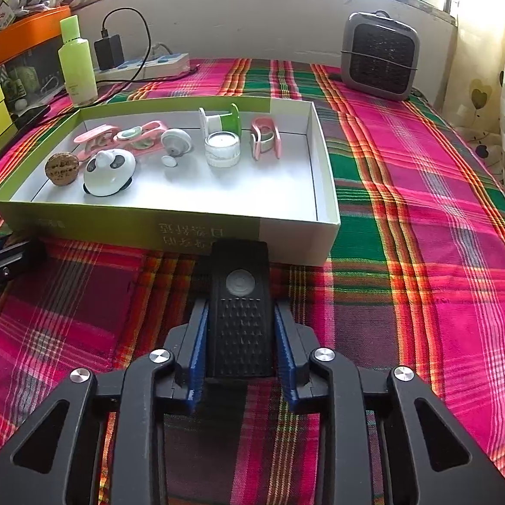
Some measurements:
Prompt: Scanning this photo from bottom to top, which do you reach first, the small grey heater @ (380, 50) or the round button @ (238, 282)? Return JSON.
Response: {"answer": "the round button"}

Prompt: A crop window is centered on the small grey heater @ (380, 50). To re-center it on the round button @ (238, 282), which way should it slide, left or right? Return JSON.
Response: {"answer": "left"}

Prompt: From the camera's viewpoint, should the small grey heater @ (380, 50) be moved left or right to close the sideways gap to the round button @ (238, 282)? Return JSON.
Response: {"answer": "left"}

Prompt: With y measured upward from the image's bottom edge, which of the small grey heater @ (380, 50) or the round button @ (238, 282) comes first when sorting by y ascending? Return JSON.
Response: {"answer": "the round button"}

